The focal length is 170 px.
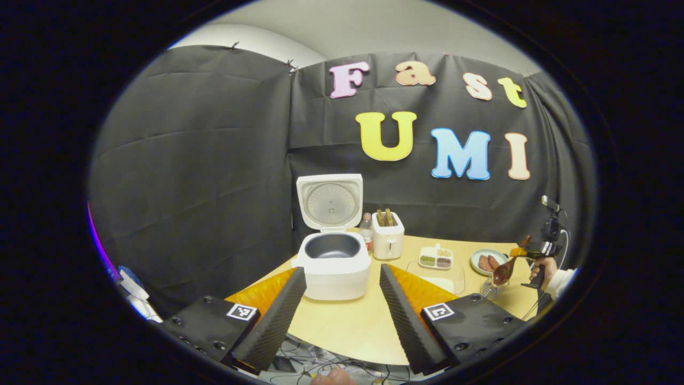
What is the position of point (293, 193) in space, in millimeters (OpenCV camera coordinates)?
(-372, -14, 1249)

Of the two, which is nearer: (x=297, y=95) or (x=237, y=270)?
(x=237, y=270)

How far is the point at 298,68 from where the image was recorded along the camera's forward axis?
41.58 inches

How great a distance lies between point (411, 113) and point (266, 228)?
4.022 feet

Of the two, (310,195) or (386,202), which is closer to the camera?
(310,195)

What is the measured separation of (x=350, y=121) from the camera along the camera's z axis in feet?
3.295

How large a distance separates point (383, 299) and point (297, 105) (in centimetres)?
147.5

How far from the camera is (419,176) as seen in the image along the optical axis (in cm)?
92.1

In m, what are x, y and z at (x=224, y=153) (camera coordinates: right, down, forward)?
(-0.658, -0.268, 0.762)

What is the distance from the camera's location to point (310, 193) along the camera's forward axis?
0.667 meters

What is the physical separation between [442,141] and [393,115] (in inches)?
13.18

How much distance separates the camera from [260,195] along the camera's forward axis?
1.009 metres

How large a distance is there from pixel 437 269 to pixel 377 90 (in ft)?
3.866

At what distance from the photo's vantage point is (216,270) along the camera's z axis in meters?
0.688

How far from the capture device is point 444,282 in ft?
1.586

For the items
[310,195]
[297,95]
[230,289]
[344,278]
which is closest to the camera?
[344,278]

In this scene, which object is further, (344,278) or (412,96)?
(412,96)

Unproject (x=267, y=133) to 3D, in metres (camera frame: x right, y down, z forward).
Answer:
(-0.510, -0.479, 1.012)

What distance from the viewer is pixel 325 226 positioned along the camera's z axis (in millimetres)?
743

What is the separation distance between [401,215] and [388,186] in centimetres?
22.2

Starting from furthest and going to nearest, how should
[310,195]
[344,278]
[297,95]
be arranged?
[297,95] > [310,195] > [344,278]

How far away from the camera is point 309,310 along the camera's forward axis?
445mm

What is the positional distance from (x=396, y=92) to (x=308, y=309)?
4.298ft
